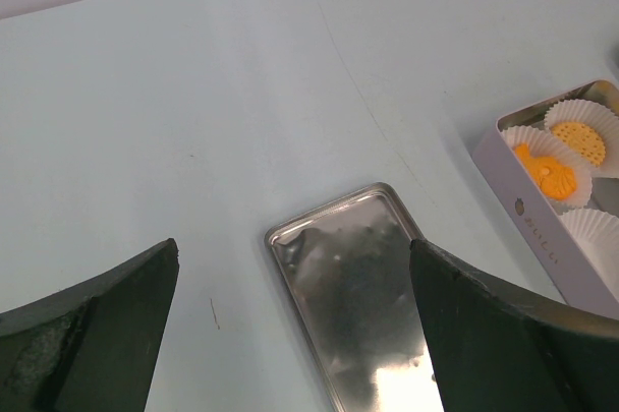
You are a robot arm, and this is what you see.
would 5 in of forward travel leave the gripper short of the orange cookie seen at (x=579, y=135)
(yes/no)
yes
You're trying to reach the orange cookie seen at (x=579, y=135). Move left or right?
right
